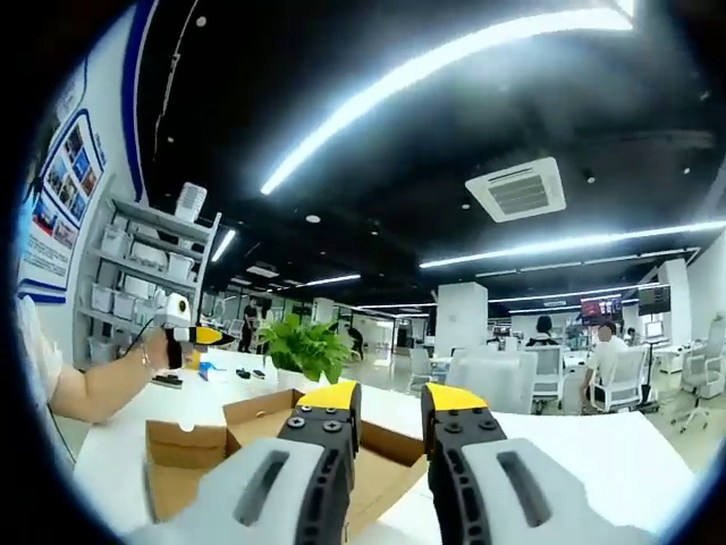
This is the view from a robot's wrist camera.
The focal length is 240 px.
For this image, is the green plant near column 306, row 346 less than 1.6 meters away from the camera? Yes
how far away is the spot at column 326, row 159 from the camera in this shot The depth is 2.22 meters.
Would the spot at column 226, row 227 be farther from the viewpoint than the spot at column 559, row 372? Yes
